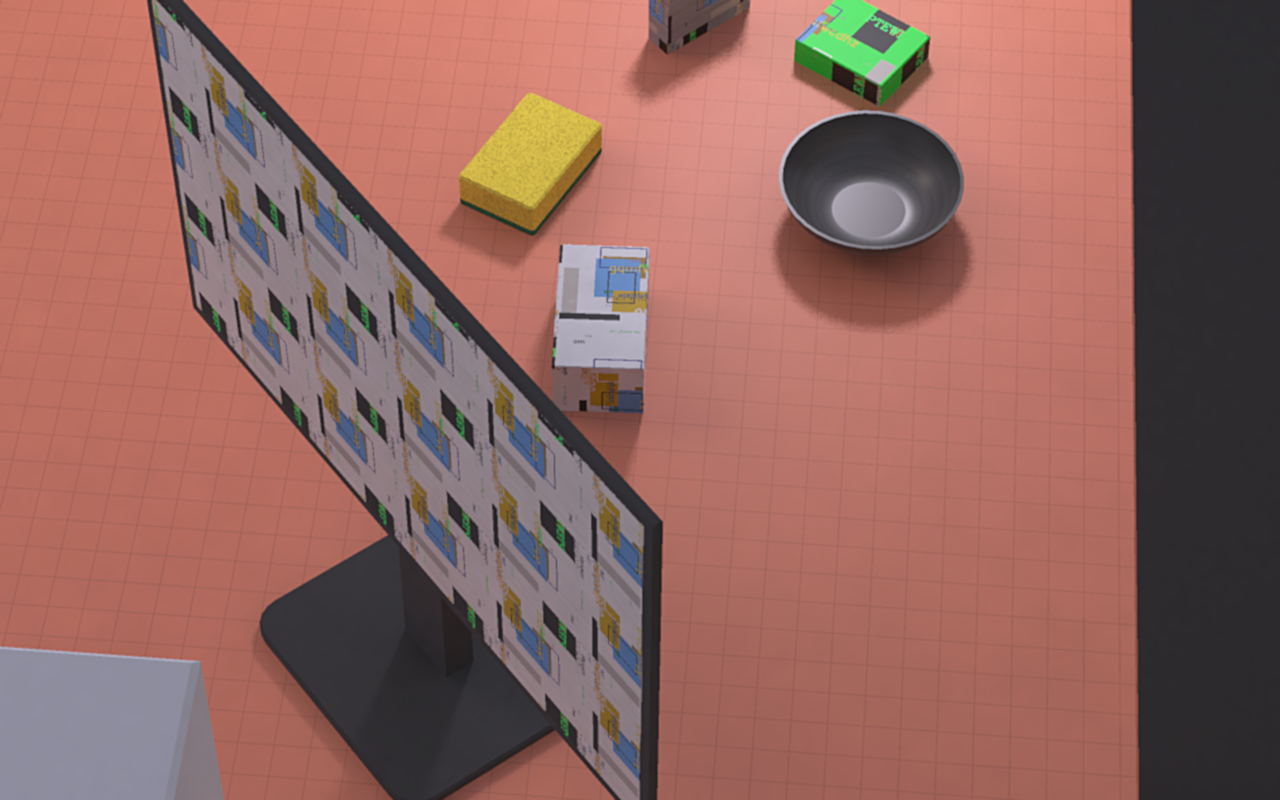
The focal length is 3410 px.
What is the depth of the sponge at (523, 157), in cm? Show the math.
Real span: about 8.1 cm
Opposite edges: (494, 134), (568, 193)
Apparent span = sqrt((568 - 494)^2 + (193 - 134)^2) = 95 px
Distance from the camera = focal length * real span / apparent span = 3410 * 8.1 / 95 = 290.7 cm
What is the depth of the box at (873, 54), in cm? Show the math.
Real span: about 9.7 cm
Opposite edges: (813, 22), (910, 74)
Apparent span = sqrt((910 - 813)^2 + (74 - 22)^2) = 110 px
Distance from the camera = focal length * real span / apparent span = 3410 * 9.7 / 110 = 300.7 cm
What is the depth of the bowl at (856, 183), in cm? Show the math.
Real span: about 15.4 cm
Opposite edges: (779, 183), (963, 183)
Apparent span = 963 - 779 = 184 px
Distance from the camera = focal length * real span / apparent span = 3410 * 15.4 / 184 = 285.4 cm
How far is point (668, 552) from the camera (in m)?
2.66
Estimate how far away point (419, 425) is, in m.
2.31
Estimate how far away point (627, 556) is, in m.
2.11
